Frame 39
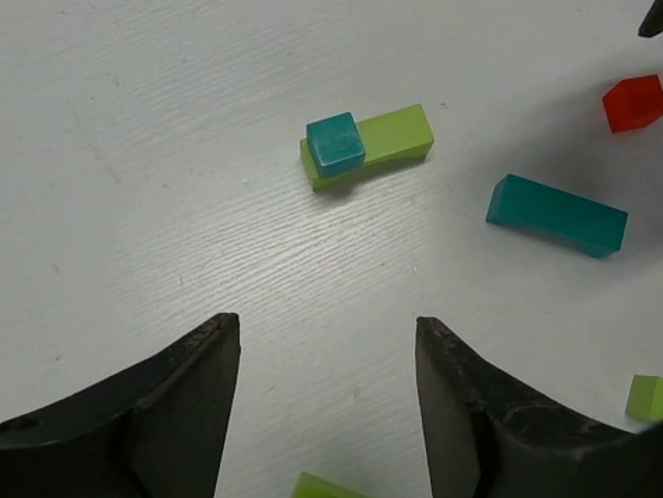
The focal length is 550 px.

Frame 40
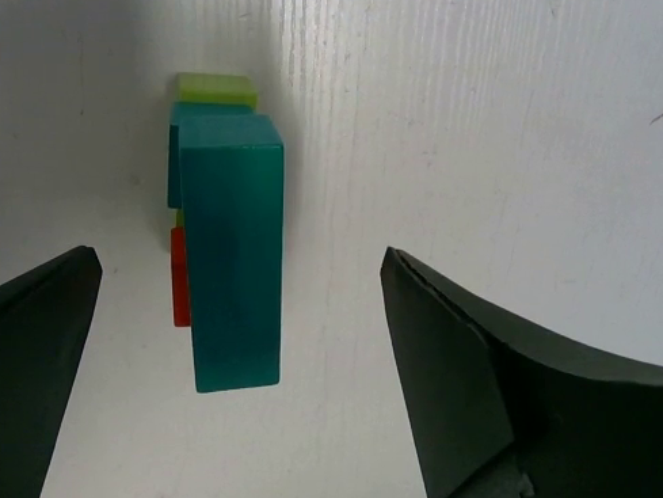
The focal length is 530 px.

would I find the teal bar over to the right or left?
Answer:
left
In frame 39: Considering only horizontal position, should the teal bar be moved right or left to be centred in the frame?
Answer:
left
